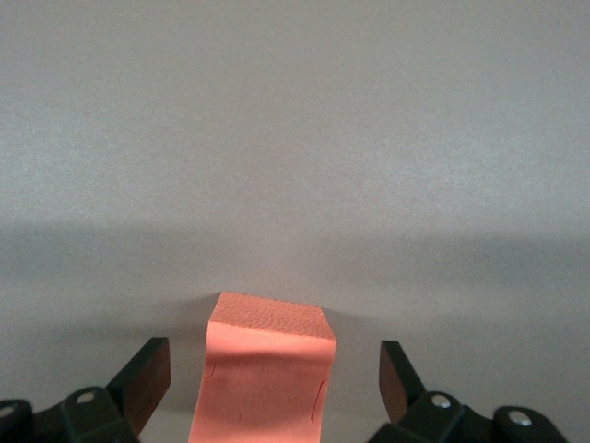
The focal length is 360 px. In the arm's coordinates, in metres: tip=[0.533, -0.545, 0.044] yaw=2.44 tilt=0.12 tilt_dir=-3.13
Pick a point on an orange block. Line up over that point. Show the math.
Orange block: at (267, 328)
Spot straight below the gripper: (275, 360)
Offset right in the image ≈ -0.003 m
Offset up in the image ≈ 0.018 m
Image right, in the arm's axes = (cos(yaw), sin(yaw)) = (cos(2.44), sin(2.44)) = (-0.764, 0.645)
Image up, in the arm's axes = (-sin(yaw), cos(yaw)) = (-0.645, -0.764)
Move = offset right · image right + offset up · image up = -0.003 · (-0.764, 0.645) + 0.018 · (-0.645, -0.764) = (-0.009, -0.016) m
Goal = tip + move = (0.533, -0.545) + (-0.009, -0.016) = (0.524, -0.561) m
Length of the move = √((-0.009)² + (-0.016)²) = 0.018 m
Lined up already (within 0.02 m)? 0.018 < 0.02, so yes
